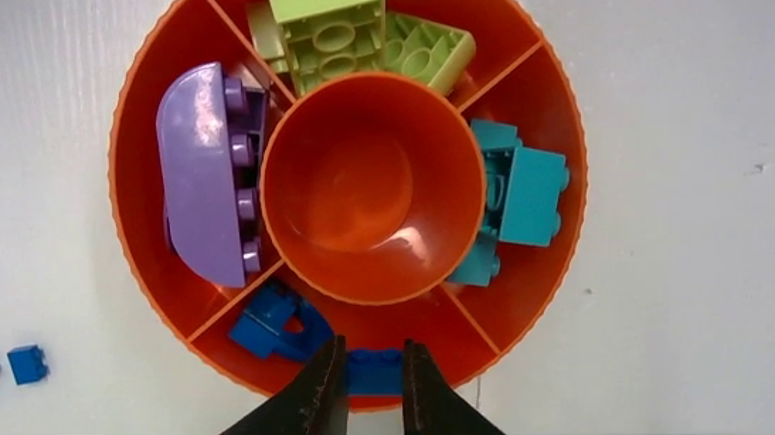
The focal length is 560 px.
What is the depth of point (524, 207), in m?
0.186
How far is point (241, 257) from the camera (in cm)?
16.2
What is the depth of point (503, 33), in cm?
18.0
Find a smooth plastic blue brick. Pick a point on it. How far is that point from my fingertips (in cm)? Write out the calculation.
Where the fingertips would meet: pixel (376, 354), depth ≈ 14.9 cm
Smooth plastic blue brick: pixel (26, 359), depth ≈ 24.8 cm
Ahead = object depth - fingertip depth = 24.8 - 14.9 = 9.9 cm
Right of the fingertips ≈ -16.3 cm
Down from the fingertips ≈ 1.5 cm
Total distance = √(ahead² + right² + down²) = √(9.9² + (-16.3)² + 1.5²) = 19.1 cm
